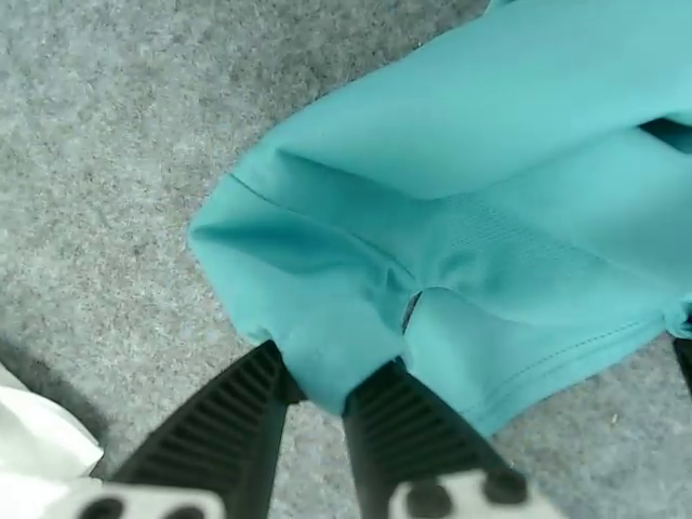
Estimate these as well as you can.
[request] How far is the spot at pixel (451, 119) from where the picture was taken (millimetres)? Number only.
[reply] 136
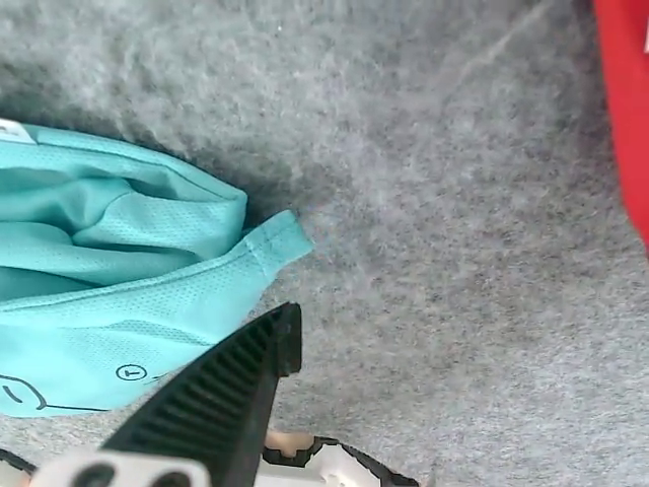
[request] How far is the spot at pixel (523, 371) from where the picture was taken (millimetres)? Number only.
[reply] 213
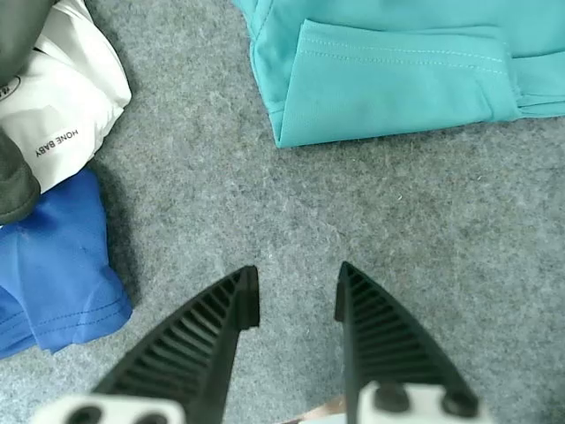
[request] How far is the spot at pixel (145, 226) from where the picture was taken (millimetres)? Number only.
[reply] 256
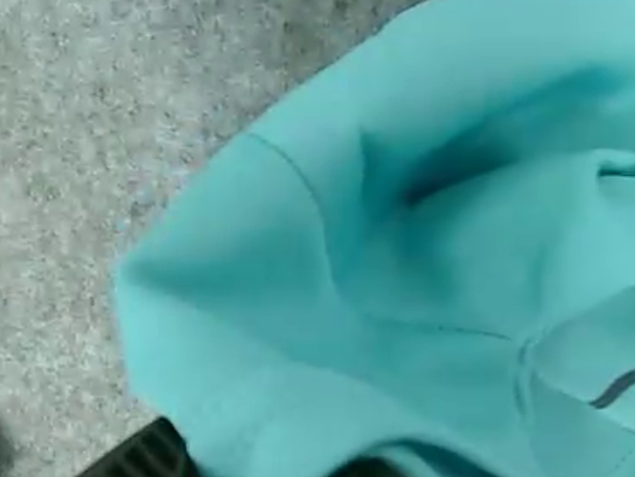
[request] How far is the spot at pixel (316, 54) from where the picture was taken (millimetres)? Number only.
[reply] 213
